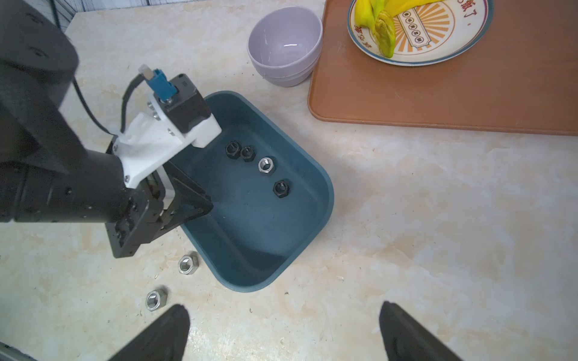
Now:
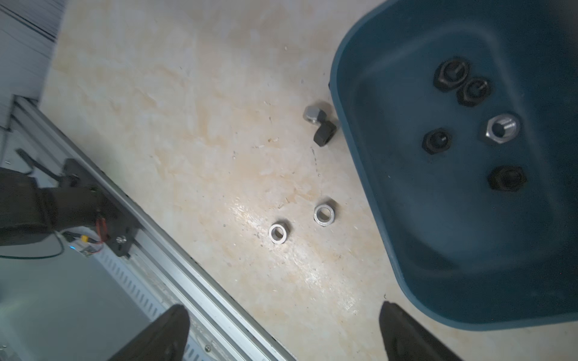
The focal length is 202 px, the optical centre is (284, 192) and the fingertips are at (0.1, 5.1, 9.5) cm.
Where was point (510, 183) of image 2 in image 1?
[280, 191]
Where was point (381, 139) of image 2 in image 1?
[213, 196]
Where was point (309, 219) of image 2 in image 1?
[180, 275]
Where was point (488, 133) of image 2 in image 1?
[260, 169]
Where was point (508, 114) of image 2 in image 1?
[265, 157]
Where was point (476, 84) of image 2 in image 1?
[246, 150]
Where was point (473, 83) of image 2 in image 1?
[244, 149]
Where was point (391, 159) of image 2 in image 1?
[222, 206]
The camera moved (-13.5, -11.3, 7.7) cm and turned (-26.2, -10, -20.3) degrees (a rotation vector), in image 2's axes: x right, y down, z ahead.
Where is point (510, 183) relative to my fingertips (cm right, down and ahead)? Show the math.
Match in image 1: (280, 191)
Lens distortion: small
With the camera's turn undone = (280, 191) rotated by (26.2, 10, 20.3) degrees = (336, 98)
Disparity in x = 336 - 510 = -174 px
Pixels from centre = 336 - 284 = 52 px
Depth = (focal length * move right - pixels from centre * move ahead) / disparity = (202 * (-13.5) - 52 * 7.7) / (-174) = (-2727 - 400.4) / (-174) = -3127.4 / (-174) = 18.0 cm
Right of the camera = (x - centre x) * depth / focal length = (510 - 284) * 18.0 / 202 = 20.1 cm
Down from the camera = (y - centre y) * depth / focal length = (183 - 192) * 18.0 / 202 = -0.8 cm
From the fingertips = (right, down, depth) - fingertips = (20.1, -0.8, 18.0) - (0.1, 5.1, 9.5) = (20.0, -5.9, 8.5) cm
Between the fingers? no
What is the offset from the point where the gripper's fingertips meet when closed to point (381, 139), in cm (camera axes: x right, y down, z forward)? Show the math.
Match in image 1: (213, 196)
Lens distortion: small
With the camera's turn undone = (213, 196) rotated by (26.2, 10, 20.3) degrees = (265, 79)
Disparity in x = 265 - 381 = -116 px
Pixels from centre = 265 - 284 = -19 px
Depth = (focal length * move right - pixels from centre * move ahead) / disparity = (202 * (-13.5) - (-19) * 7.7) / (-116) = (-2727 - (-146.3)) / (-116) = -2580.7 / (-116) = 22.2 cm
Right of the camera: about 10.6 cm
Down from the camera: about -5.4 cm
From the fingertips = (right, down, depth) - fingertips = (10.6, -5.4, 22.2) - (0.1, 5.1, 9.5) = (10.5, -10.5, 12.7) cm
Between the fingers? no
